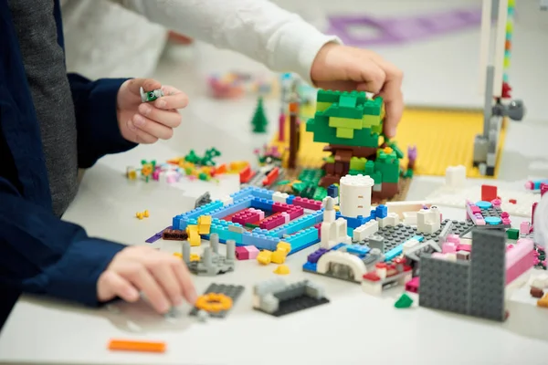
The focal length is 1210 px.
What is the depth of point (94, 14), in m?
2.171
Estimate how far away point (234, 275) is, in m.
1.406
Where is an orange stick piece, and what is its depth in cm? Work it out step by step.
Position in the image: (136, 346)
Edges: (109, 344), (164, 347)
Size in pixels = √((164 - 109)² + (347 - 344)²) = 55 px
Actual size ≈ 5.7 cm
Distance = focal length × actual size / size in pixels = 1210 × 5.7 / 55 = 125.4 cm
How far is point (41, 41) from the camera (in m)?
1.563
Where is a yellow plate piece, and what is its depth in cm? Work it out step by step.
Position in the image: (422, 134)
Edges: (272, 145), (504, 138)
Size in pixels = √((504 - 272)² + (145 - 138)²) = 232 px
Actual size ≈ 38.8 cm
Distance = focal length × actual size / size in pixels = 1210 × 38.8 / 232 = 202.4 cm
